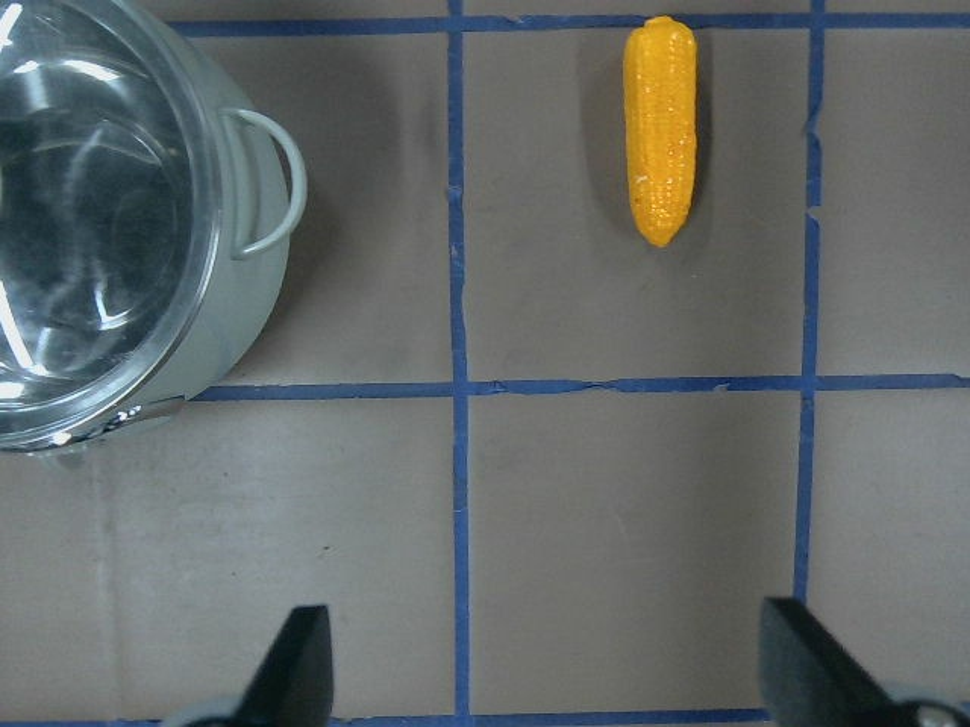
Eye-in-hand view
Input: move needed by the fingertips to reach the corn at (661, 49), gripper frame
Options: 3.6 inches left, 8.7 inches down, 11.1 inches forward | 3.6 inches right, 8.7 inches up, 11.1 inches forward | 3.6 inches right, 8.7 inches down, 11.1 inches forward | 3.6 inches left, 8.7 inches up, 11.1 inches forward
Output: 3.6 inches right, 8.7 inches up, 11.1 inches forward
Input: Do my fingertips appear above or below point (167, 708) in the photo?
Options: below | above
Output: above
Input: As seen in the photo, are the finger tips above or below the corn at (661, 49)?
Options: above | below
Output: below
